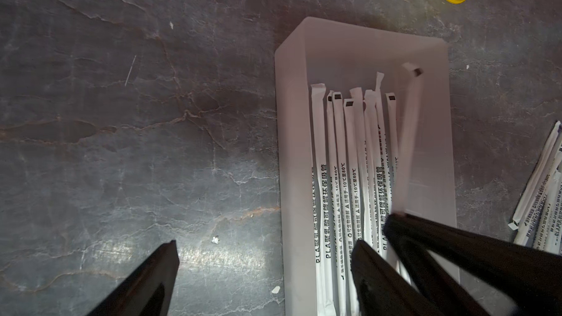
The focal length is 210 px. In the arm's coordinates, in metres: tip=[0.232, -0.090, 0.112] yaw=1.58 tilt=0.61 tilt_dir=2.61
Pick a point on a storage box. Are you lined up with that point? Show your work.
Storage box: pixel (344, 57)
Spot straight below the gripper: (224, 196)
Gap right in the picture ≈ 0.134 m
Gap up in the picture ≈ 0.137 m
Picture right, in the arm's axes = (cos(yaw), sin(yaw)) = (cos(1.58), sin(1.58)) = (-0.009, 1.000)
Picture up, in the arm's axes = (-sin(yaw), cos(yaw)) = (-1.000, -0.009)
Move = gap right × picture right + gap up × picture up = 0.134 × (-0.009, 1.000) + 0.137 × (-1.000, -0.009) = (-0.138, 0.133) m
New position = tip + move = (0.232, -0.090) + (-0.138, 0.133) = (0.094, 0.043) m
Length of the move = √((-0.138)² + 0.133²) = 0.192 m
Lined up (within 0.02 m)? 0.192 ≥ 0.02, so no
